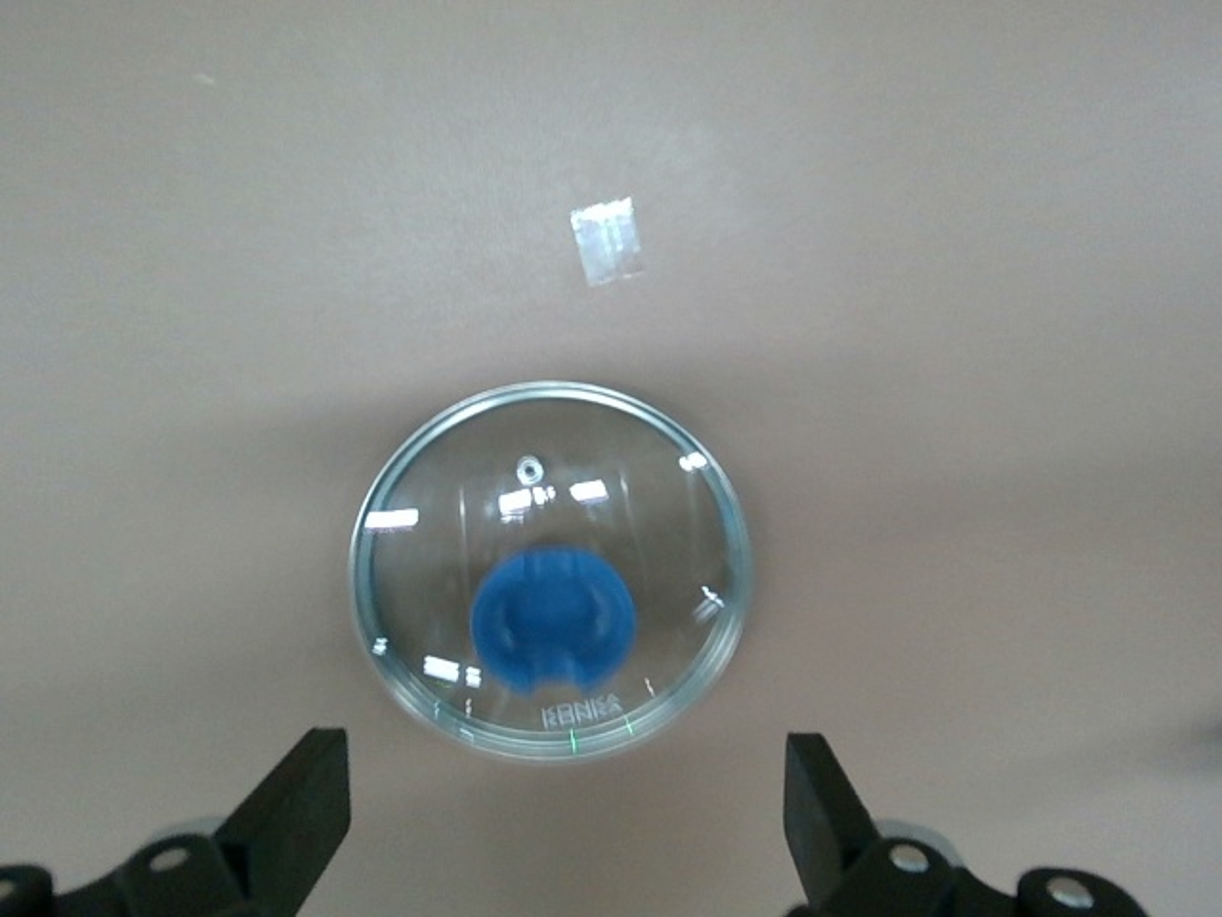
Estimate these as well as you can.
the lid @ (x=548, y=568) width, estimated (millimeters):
173
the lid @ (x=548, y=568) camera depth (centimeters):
26.7
